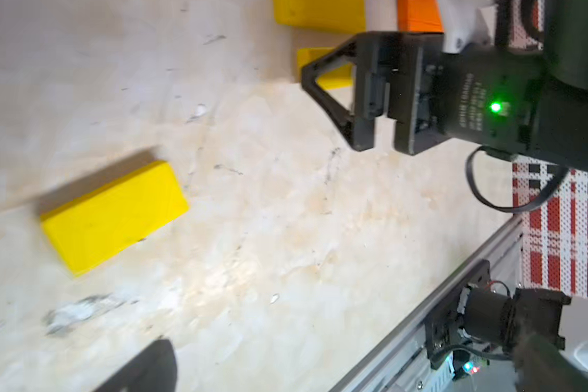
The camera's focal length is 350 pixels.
is the yellow block near x=108, y=219 more than 5 centimetres across
Return a boolean.
false
Which horizontal direction should the yellow block near x=108, y=219 be moved so that it is in the centre of the image, not off to one side?
right
